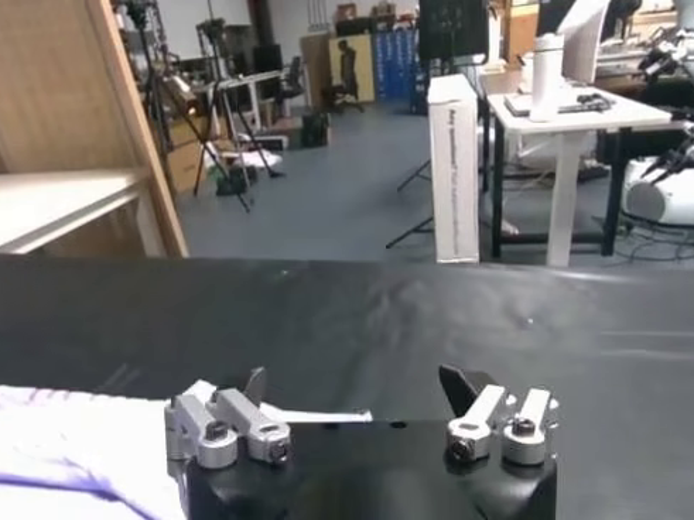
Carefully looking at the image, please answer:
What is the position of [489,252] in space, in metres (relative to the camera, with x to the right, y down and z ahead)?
(0.709, -0.038, 2.347)

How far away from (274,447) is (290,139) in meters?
5.318

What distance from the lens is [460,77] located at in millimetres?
1583

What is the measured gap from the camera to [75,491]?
305 mm

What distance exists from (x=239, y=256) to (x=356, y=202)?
980 millimetres

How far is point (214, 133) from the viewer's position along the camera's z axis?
14.309 ft

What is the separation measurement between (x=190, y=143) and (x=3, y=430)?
3911 millimetres

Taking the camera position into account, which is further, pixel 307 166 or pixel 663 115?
pixel 307 166

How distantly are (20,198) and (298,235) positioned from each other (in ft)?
5.954

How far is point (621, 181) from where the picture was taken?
6.885 ft

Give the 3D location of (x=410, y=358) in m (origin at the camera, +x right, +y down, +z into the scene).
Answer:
(0.055, 0.086, 0.409)

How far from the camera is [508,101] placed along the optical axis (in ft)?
4.565

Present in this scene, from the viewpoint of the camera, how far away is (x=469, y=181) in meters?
1.201

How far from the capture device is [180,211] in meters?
3.568

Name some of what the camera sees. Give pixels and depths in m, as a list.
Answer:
- shirt (6, 440): 0.356 m

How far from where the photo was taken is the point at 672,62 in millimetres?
2105

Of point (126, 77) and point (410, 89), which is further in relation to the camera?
point (410, 89)

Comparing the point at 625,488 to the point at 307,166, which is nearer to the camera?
the point at 625,488
